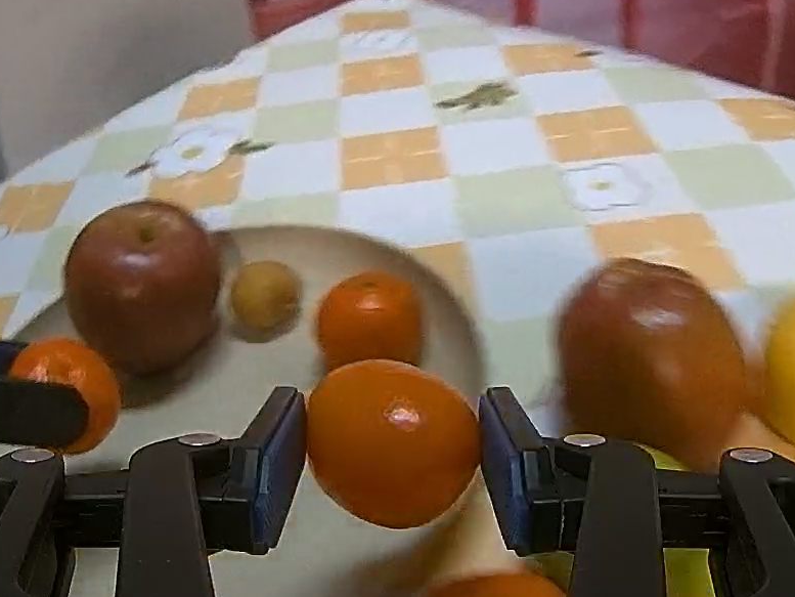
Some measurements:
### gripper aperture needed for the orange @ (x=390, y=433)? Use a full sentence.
The orange @ (x=390, y=433) is roughly 1.4 inches across.

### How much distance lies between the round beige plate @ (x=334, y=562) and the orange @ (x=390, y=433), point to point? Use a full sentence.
The estimated distance from the orange @ (x=390, y=433) to the round beige plate @ (x=334, y=562) is 3.7 inches.

